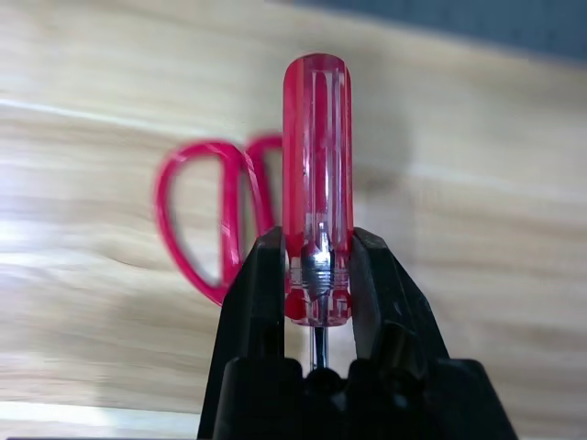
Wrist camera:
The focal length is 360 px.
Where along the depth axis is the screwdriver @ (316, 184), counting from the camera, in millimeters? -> Around 119 mm
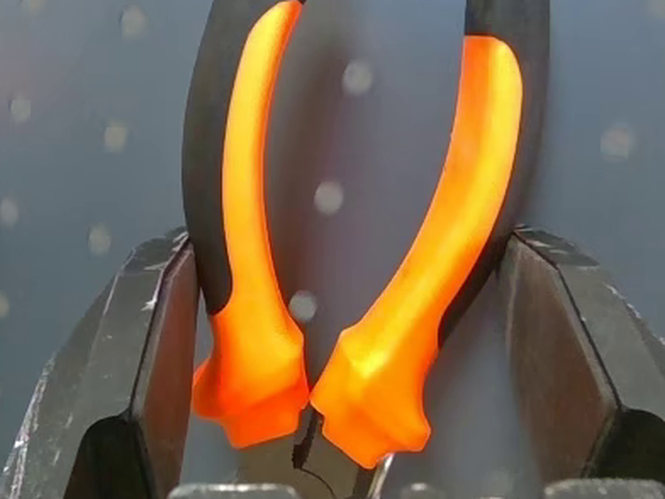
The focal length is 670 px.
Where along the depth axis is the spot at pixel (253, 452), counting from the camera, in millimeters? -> Around 159 mm
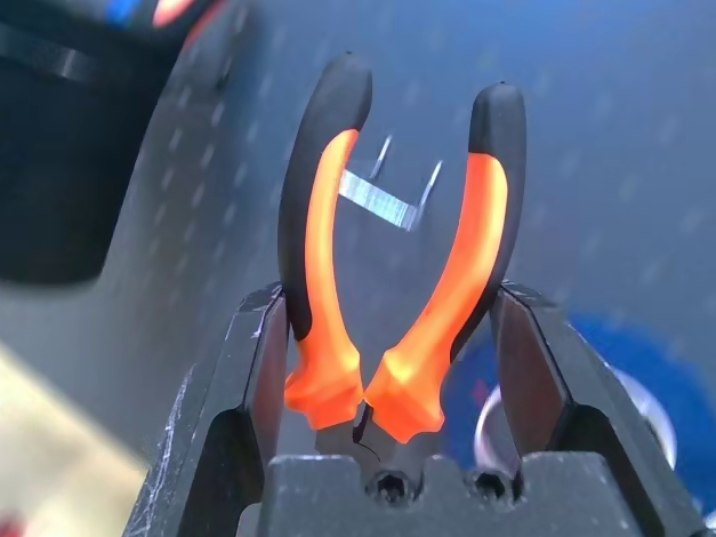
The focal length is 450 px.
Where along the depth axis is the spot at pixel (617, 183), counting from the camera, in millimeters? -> Around 178 mm
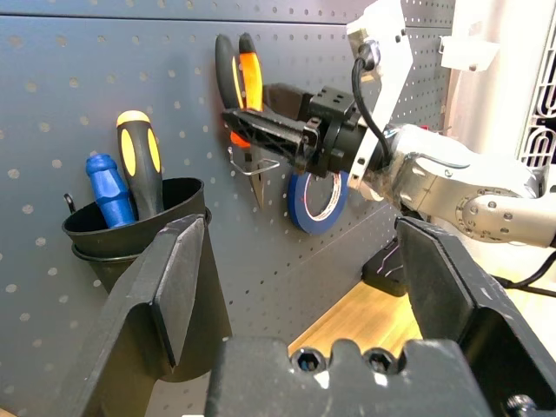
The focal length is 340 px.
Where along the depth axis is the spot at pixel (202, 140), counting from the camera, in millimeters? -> Around 307 mm
